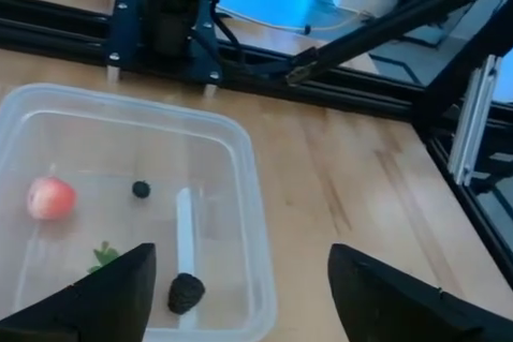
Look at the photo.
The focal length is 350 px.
If the arm must grab whichever item is horizontally nearer the right edge of the image, which does it take, the small dark berry at (141,190) or the pink round fruit at (50,198)?
The small dark berry
Were the pink round fruit at (50,198) dragged directly away from the gripper, would it drift right or left in this view?
Left
Reading the picture downward from its upper edge, which comes last, the pink round fruit at (50,198) or the larger dark berry at (187,292)?
The larger dark berry
If you kept only the pixel columns with index below width / 2, would the small dark berry at (141,190) still be visible?
Yes
